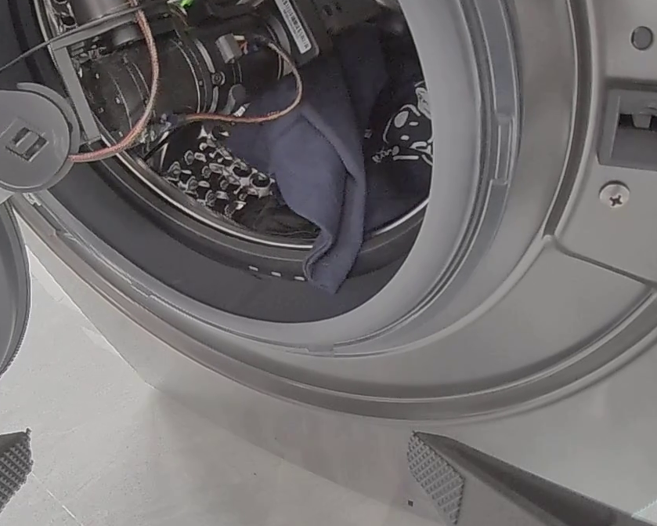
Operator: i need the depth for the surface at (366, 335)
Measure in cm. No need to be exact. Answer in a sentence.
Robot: The camera is 21 centimetres from the surface at (366, 335).
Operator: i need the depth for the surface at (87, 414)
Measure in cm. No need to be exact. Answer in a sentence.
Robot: The camera is 60 centimetres from the surface at (87, 414).
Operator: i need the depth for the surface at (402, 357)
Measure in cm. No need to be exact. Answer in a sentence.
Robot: The camera is 21 centimetres from the surface at (402, 357).
